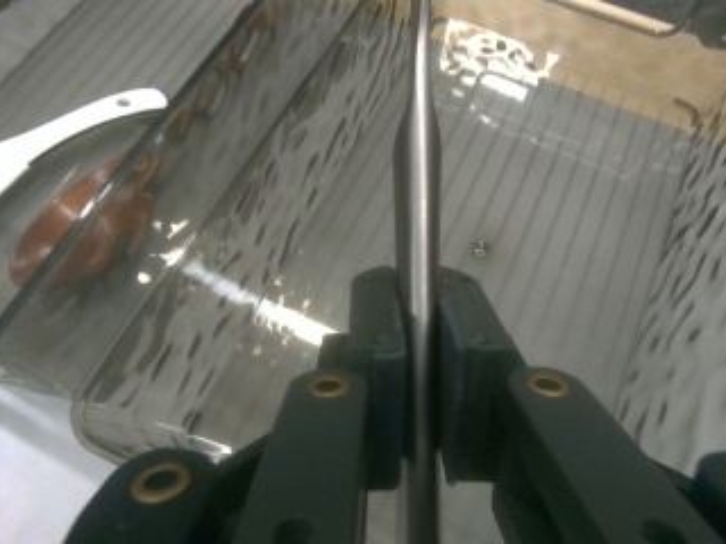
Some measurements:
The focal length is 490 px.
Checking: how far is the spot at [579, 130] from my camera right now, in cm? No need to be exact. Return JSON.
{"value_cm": 25}
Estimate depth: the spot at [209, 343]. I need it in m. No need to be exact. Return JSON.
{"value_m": 0.18}
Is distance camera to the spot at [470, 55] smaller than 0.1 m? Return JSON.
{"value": false}
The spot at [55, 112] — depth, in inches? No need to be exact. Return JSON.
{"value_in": 10}
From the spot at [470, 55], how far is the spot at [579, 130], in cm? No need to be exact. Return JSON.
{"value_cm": 7}
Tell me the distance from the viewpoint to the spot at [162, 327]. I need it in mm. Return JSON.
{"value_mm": 142}
